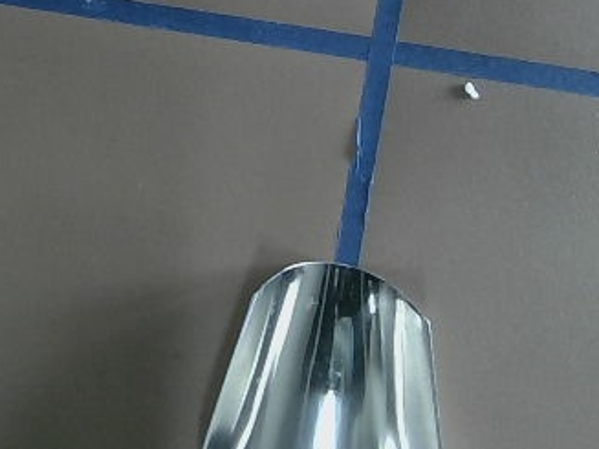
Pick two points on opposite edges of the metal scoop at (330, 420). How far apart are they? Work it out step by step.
True size ≈ 8.9 cm
Opposite edges: (211, 420), (436, 420)
Size in pixels = 436 - 211 = 225 px
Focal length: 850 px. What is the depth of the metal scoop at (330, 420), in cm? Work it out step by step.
Distance from the camera = focal length · true size / size in pixels = 850 · 8.9 / 225 = 33.6 cm
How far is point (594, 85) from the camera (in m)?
0.35
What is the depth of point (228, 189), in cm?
35.3
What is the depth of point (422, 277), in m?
0.35
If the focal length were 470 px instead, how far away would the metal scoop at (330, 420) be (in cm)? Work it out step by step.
Distance from the camera = focal length · true size / size in pixels = 470 · 8.9 / 225 = 18.6 cm
